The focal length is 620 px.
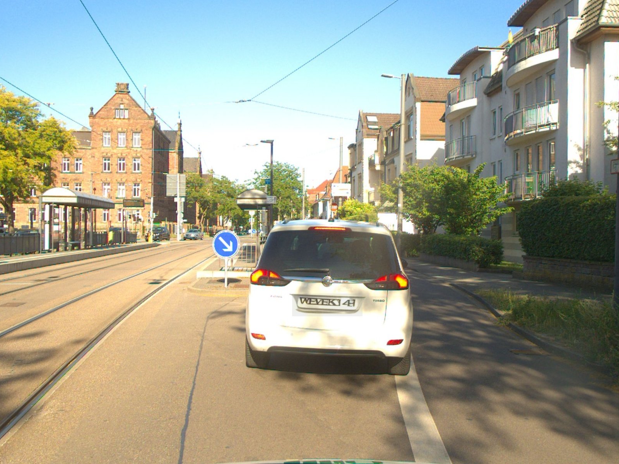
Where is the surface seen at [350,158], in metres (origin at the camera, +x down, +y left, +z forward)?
(-8.57, -5.04, 76.25)

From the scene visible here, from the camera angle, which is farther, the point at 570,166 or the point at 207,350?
the point at 570,166

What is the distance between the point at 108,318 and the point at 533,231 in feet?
42.2

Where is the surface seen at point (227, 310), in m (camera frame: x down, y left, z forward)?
(1.40, 1.53, 11.63)

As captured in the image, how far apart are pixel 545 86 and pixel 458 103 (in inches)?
391

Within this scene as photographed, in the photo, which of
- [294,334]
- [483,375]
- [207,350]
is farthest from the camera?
[207,350]

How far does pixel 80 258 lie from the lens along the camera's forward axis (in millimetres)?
29085

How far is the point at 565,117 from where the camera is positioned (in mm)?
25340

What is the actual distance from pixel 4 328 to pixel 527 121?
23477mm

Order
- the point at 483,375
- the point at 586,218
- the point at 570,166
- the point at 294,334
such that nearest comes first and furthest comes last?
1. the point at 294,334
2. the point at 483,375
3. the point at 586,218
4. the point at 570,166

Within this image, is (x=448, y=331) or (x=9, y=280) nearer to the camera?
(x=448, y=331)

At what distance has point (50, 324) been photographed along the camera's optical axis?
1009cm

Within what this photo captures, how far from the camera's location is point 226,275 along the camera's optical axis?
17.6 m

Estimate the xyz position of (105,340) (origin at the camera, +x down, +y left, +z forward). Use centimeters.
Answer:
(143, 282, 859)

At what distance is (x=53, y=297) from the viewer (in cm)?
1385

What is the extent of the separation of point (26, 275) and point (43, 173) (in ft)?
120

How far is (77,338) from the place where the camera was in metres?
8.69

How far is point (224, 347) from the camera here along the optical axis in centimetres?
808

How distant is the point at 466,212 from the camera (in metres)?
28.7

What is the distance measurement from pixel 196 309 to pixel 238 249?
3.30m

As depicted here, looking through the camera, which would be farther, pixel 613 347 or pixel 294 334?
pixel 613 347

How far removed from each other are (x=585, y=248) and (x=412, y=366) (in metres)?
11.1

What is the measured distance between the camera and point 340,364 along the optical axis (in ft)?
22.7
